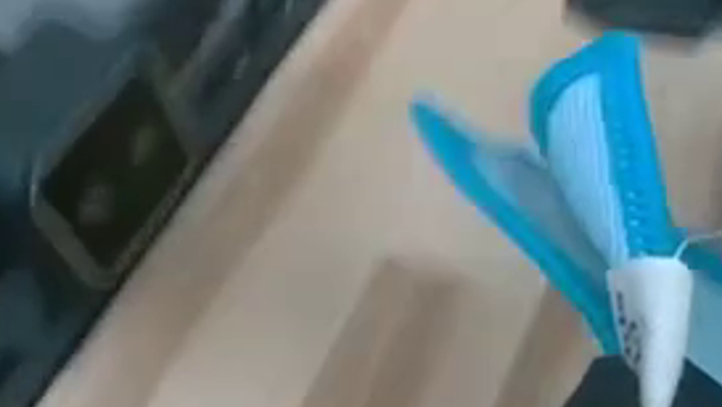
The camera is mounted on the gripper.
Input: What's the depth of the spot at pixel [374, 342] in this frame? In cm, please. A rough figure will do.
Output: 22 cm
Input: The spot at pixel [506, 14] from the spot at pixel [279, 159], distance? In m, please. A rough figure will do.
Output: 0.09 m
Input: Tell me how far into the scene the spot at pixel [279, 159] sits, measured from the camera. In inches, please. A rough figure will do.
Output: 10 in
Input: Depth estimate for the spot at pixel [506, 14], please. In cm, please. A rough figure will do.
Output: 27 cm
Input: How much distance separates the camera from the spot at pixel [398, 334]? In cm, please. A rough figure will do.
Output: 22 cm
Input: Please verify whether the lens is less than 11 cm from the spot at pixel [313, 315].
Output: no
